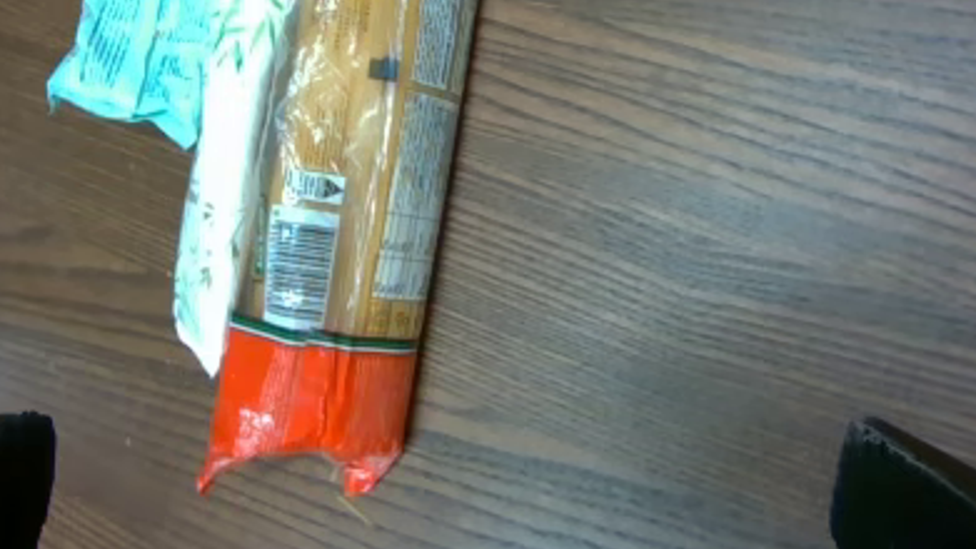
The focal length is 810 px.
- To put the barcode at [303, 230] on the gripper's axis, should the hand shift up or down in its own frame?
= down
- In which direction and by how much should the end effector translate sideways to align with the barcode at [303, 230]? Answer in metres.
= left by 0.051
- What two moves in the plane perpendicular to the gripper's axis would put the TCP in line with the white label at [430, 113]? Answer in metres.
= left by 0.004 / down by 0.045
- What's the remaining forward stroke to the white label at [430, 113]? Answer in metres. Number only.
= 0.231
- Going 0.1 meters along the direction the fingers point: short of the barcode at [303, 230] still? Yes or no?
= Yes.
